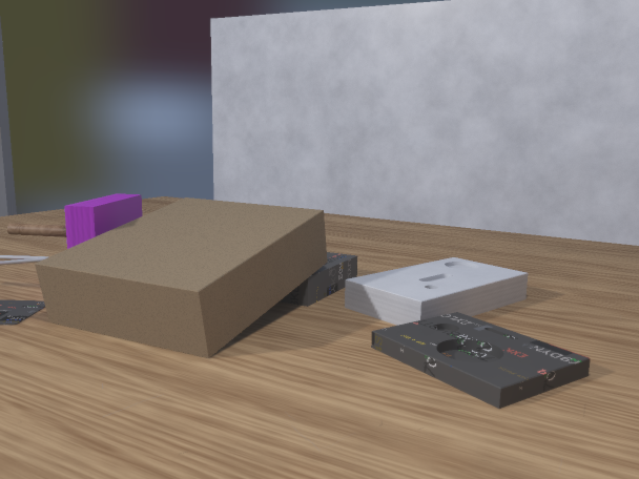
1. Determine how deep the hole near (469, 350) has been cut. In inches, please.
0.3
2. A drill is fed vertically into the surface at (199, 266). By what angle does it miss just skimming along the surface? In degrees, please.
79
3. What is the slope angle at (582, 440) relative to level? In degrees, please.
0
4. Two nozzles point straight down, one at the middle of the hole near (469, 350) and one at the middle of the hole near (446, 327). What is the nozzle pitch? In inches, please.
1.6
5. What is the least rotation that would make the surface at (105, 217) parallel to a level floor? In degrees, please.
90
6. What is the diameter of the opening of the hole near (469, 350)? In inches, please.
1.5
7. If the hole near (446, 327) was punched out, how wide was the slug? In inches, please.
0.6
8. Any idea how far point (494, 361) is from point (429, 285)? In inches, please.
4.7
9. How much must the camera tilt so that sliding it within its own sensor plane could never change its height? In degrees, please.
79
